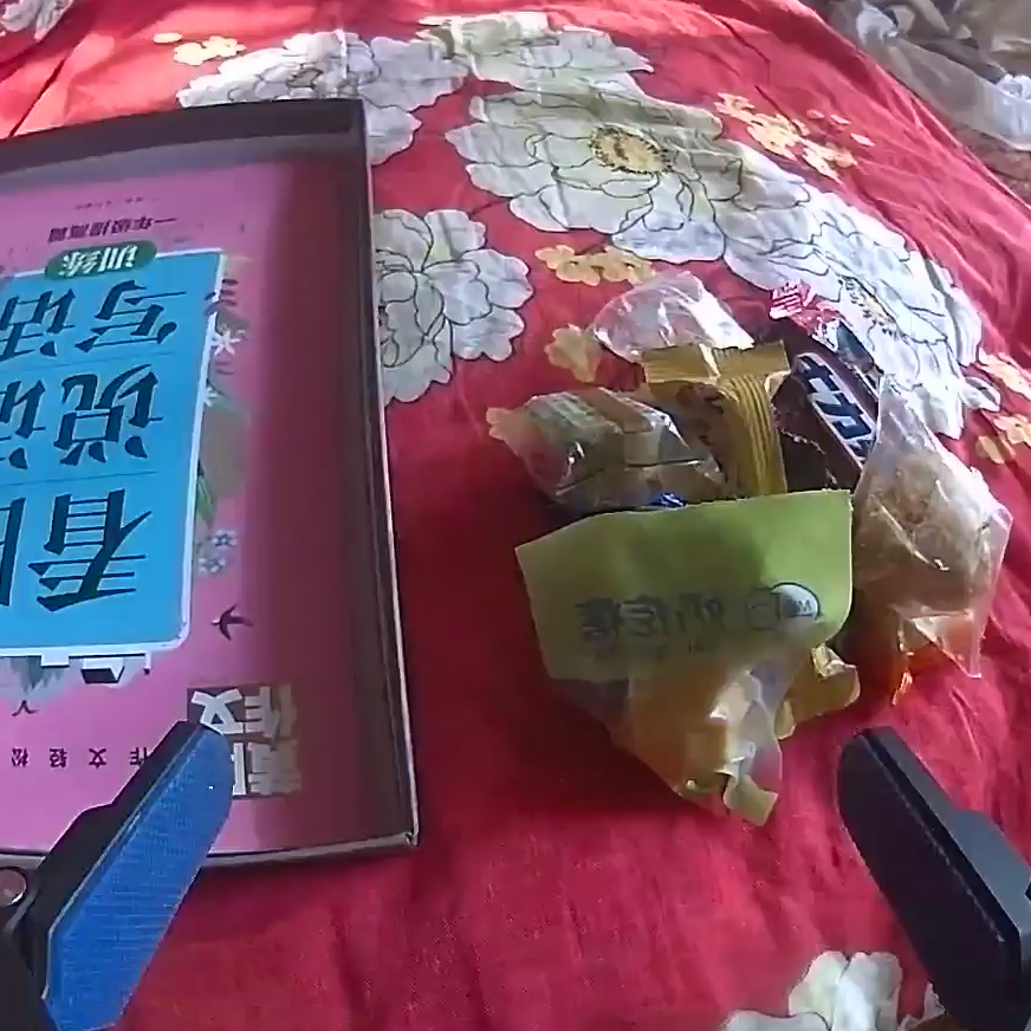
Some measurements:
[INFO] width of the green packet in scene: 3.8 cm
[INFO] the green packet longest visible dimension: 7.6 cm
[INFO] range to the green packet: 17.4 cm
